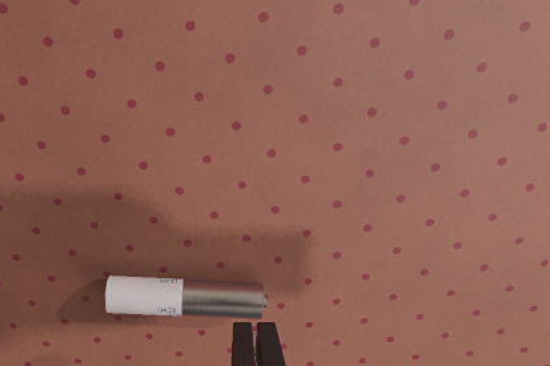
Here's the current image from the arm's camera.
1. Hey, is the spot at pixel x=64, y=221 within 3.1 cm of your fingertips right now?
no
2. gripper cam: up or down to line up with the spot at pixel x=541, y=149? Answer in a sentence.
Shift up.
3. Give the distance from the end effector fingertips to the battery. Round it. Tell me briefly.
3 cm in a straight line.
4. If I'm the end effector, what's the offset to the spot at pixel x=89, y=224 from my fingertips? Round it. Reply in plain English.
To get to the spot at pixel x=89, y=224: 4 cm left, 1 cm up and 4 cm forward.
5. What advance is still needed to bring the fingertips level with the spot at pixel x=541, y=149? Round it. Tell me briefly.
Estimated 3 cm.
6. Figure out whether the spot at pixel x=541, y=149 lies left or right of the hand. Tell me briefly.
Right, that's it.
